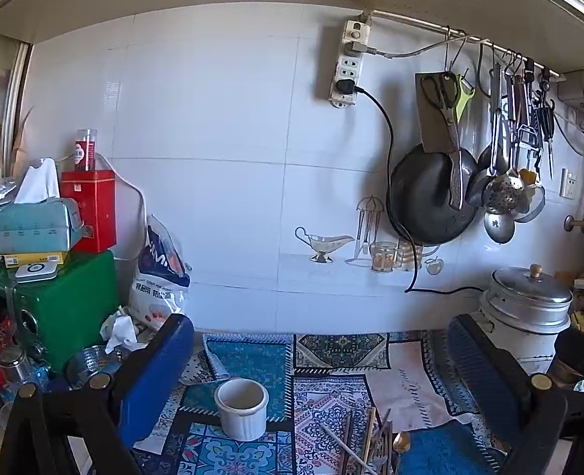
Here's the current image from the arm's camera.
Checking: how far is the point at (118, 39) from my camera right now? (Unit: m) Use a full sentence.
Along the camera's viewing axis, the point at (118, 39) is 0.560 m out.

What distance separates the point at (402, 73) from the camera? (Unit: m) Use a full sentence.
The point at (402, 73) lies at roughly 0.574 m from the camera.

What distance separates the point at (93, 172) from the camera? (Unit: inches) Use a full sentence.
From where the picture was taken, the point at (93, 172) is about 22.2 in away.

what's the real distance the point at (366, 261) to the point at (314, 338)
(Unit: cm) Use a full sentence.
The segment joining the point at (366, 261) and the point at (314, 338) has a length of 23.0 cm.

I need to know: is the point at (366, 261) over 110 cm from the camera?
no

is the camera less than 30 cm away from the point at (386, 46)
no

